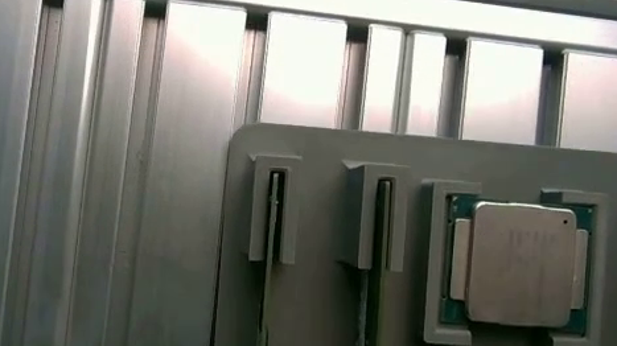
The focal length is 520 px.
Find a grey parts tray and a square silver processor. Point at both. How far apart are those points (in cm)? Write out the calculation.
Grey parts tray: at (354, 233), depth ≈ 17.8 cm
Square silver processor: at (522, 242), depth ≈ 18.2 cm
Difference across the image ≈ 6.0 cm
Depth difference = 18.2 - 17.8 = 0.4 cm
Straight-line distance = √(difference across the image² + depth difference²) = √(6.0² + 0.4²) = 6.0 cm
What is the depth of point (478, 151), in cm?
19.7
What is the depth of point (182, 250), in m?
0.20
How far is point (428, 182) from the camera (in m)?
0.19
